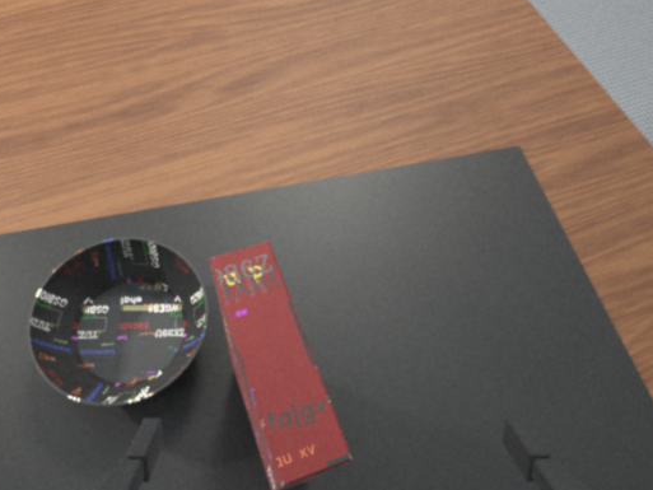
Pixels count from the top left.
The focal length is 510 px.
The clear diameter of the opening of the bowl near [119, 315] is 0.119 metres.
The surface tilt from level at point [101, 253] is 67°.
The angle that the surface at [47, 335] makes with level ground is 61°.
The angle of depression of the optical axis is 62°.
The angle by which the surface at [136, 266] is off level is 56°.
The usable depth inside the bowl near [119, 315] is 0.036 metres.
